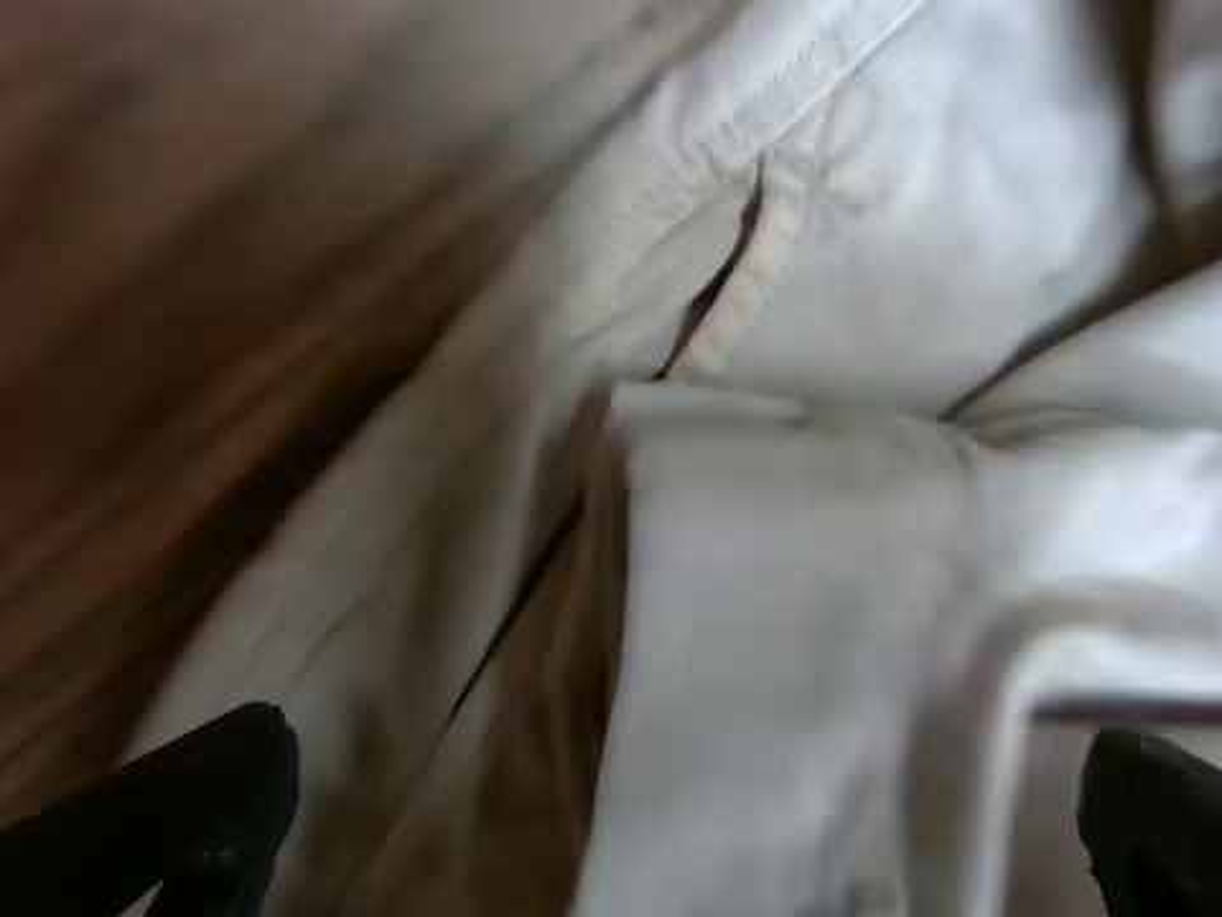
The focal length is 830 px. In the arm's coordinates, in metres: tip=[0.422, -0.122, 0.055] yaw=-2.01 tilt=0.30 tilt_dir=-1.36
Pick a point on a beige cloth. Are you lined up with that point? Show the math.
Beige cloth: at (871, 574)
Where the gripper would land: (615, 575)
Offset right in the image ≈ 0.048 m
Offset up in the image ≈ -0.003 m
Image right, in the arm's axes = (cos(yaw), sin(yaw)) = (cos(-2.01), sin(-2.01)) = (-0.425, -0.905)
Image up, in the arm's axes = (-sin(yaw), cos(yaw)) = (0.905, -0.425)
Move = offset right · image right + offset up · image up = 0.048 · (-0.425, -0.905) + (-0.003) · (0.905, -0.425) = (-0.023, -0.042) m
Target = tip + move = (0.422, -0.122) + (-0.023, -0.042) = (0.399, -0.164) m
Length of the move = √((-0.023)² + (-0.042)²) = 0.048 m
Lined up (within 0.02 m)? 0.048 ≥ 0.02, so no
